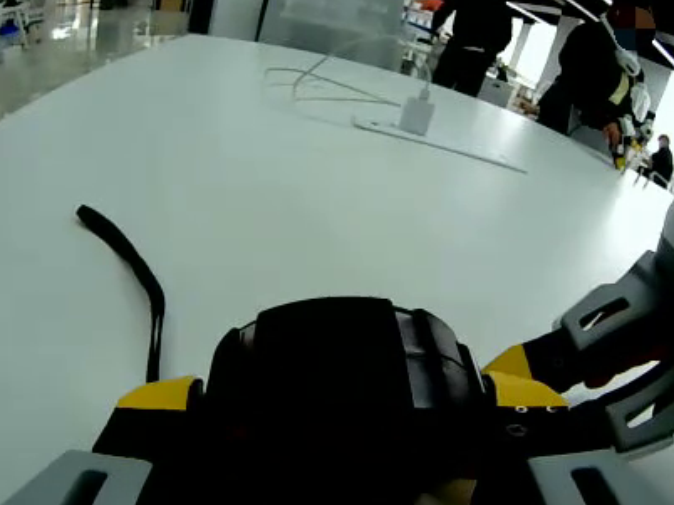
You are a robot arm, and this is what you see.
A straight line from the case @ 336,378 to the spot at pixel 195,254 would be 0.16 metres long.
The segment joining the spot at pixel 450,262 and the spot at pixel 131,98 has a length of 0.42 metres.
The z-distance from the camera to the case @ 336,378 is 0.07 metres.
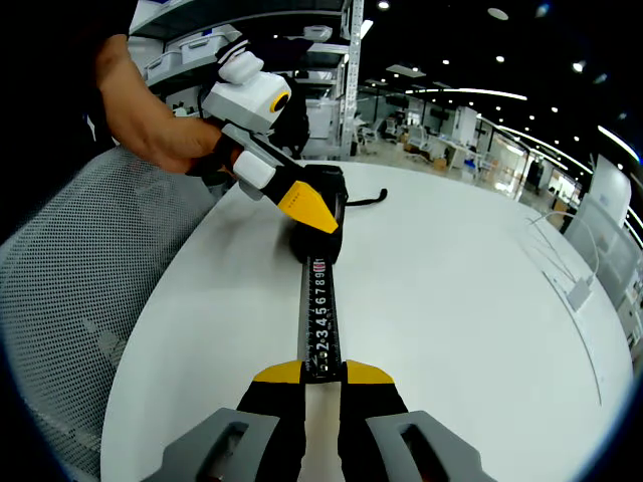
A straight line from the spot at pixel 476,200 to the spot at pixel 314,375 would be 0.58 metres long.
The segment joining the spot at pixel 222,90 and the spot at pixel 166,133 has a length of 0.07 metres.
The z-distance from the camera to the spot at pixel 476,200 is 0.45 metres.
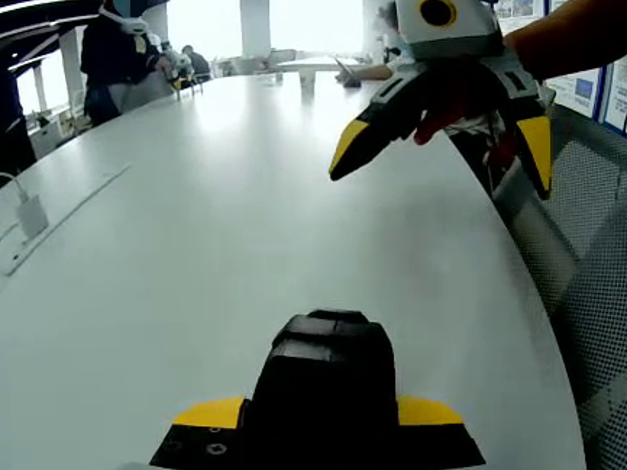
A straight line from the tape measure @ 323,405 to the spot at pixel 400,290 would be 0.16 metres long.
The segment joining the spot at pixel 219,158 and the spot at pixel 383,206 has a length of 0.28 metres.
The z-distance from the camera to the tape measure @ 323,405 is 0.07 metres.
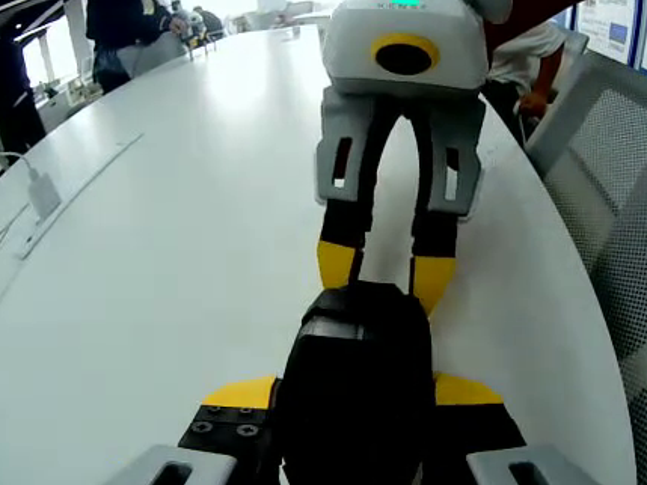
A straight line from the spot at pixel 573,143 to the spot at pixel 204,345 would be 0.39 metres long.
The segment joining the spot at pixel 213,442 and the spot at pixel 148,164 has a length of 0.39 metres.
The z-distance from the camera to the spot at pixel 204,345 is 0.18 metres.
